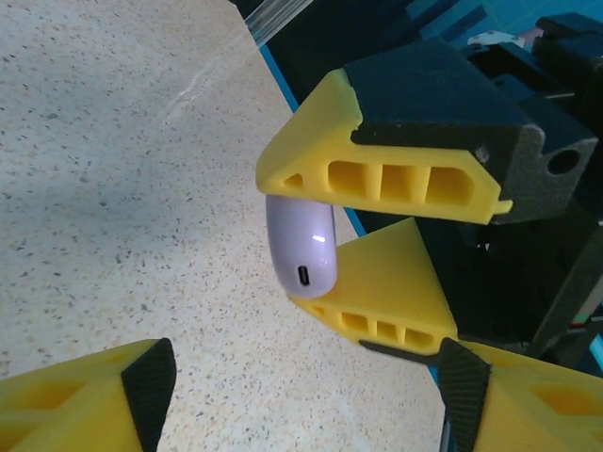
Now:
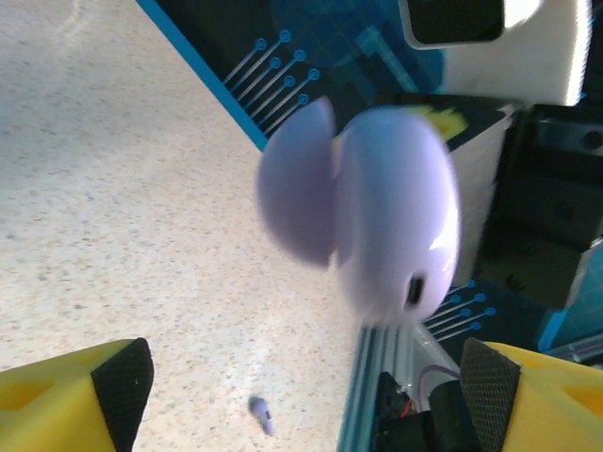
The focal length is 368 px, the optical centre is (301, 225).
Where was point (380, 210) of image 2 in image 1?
moved
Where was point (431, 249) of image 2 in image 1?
moved
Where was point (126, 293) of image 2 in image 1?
[199, 313]
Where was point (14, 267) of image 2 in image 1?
[94, 236]
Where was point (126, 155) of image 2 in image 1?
[232, 175]
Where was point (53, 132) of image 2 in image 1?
[174, 128]
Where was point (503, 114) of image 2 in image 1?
moved
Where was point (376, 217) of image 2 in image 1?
moved
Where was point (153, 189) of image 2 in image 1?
[249, 215]
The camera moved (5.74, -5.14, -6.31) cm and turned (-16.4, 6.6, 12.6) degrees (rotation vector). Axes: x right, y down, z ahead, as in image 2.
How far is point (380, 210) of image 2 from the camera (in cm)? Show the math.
Match in image 1: it moved, so can't triangulate
Estimated depth ≈ 6.4 cm
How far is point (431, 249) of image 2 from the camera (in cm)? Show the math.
Match in image 1: it moved, so can't triangulate
Estimated depth ≈ 6.3 cm
